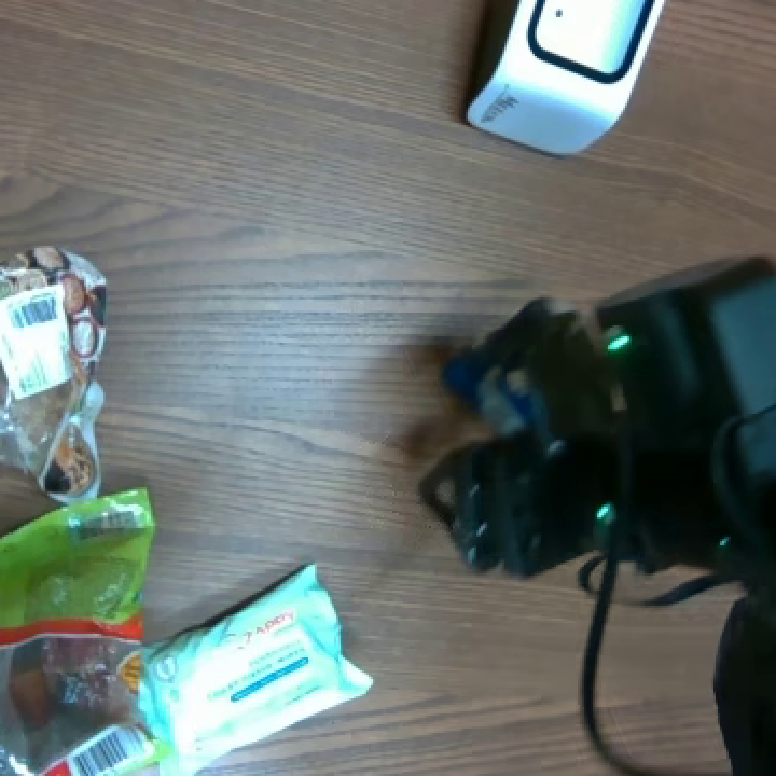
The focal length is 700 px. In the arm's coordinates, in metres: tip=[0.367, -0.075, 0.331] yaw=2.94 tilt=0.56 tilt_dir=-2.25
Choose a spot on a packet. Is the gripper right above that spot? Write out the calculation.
Packet: pixel (251, 675)
Where the gripper would land: (176, 464)
Gap right in the image ≈ 0.042 m
Gap up in the image ≈ -0.120 m
Image right, in the arm's axes = (cos(yaw), sin(yaw)) = (cos(2.94), sin(2.94)) = (-0.980, 0.200)
Image up, in the arm's axes = (-sin(yaw), cos(yaw)) = (-0.200, -0.980)
Move = gap right · image right + gap up · image up = 0.042 · (-0.980, 0.200) + (-0.120) · (-0.200, -0.980) = (-0.017, 0.126) m
New position = tip + move = (0.367, -0.075) + (-0.017, 0.126) = (0.350, 0.051) m
Distance to move = √((-0.017)² + 0.126²) = 0.127 m
Lined up (within 0.02 m)? 0.127 ≥ 0.02, so no
